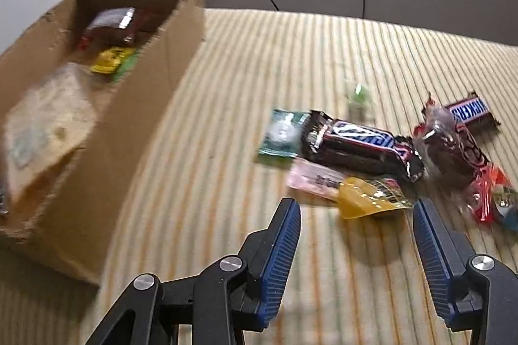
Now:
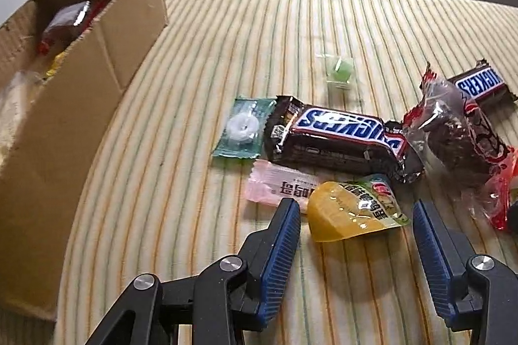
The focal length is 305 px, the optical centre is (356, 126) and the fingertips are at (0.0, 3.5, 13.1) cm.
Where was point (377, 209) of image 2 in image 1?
[390, 196]
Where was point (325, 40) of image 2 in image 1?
[345, 67]
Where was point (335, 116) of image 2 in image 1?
[357, 129]
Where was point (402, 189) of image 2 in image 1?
[406, 186]
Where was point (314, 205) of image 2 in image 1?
[343, 192]
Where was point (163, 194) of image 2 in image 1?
[215, 180]
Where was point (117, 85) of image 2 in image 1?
[168, 87]
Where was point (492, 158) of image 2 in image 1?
[475, 164]
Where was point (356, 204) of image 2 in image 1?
[375, 192]
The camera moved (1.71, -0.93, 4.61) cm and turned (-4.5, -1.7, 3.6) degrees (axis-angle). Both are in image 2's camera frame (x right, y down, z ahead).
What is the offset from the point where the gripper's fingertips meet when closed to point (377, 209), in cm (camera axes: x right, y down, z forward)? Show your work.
In image 1: (390, 196)
Lens distortion: small
Corrected for the turn = (390, 196) rotated by (4.5, 1.7, -3.6) degrees = (402, 169)
Disparity in y = 169 - 209 = -40 px
Pixels from centre = 169 - 126 = 43 px
Depth = (focal length * move down - pixels from centre * move ahead) / disparity = (305 * (-0.93) - 43 * 4.61) / (-40) = (-283.65 - 198.23) / (-40) = -481.88 / (-40) = 12.0 cm
Right of the camera = (x - centre x) * depth / focal length = (377 - 356) * 12.0 / 305 = 0.8 cm
Down from the camera = (y - centre y) * depth / focal length = (209 - 126) * 12.0 / 305 = 3.3 cm
Offset = (right, down, depth) - fingertips = (0.8, 3.3, 12.0) - (0.0, 3.5, 13.1) = (0.8, -0.2, -1.1) cm
Would the fingertips close on that exact spot? yes
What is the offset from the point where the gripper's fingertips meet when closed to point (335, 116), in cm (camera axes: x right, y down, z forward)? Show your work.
In image 1: (357, 129)
Lens distortion: small
Corrected for the turn = (357, 129) rotated by (4.5, 1.7, -3.6) degrees = (365, 105)
Disparity in x = 365 - 335 = 30 px
Pixels from centre = 365 - 356 = 9 px
Depth = (focal length * move right - pixels from centre * move ahead) / disparity = (305 * 1.71 - 9 * 4.61) / 30 = (521.55 - 41.49) / 30 = 480.06 / 30 = 16.0 cm
Right of the camera = (x - centre x) * depth / focal length = (335 - 356) * 16.0 / 305 = -1.1 cm
Down from the camera = (y - centre y) * depth / focal length = (116 - 126) * 16.0 / 305 = -0.5 cm
Offset = (right, down, depth) - fingertips = (-1.1, -0.5, 16.0) - (0.0, 3.5, 13.1) = (-1.1, -4.0, 2.9) cm
Would the fingertips close on that exact spot? no
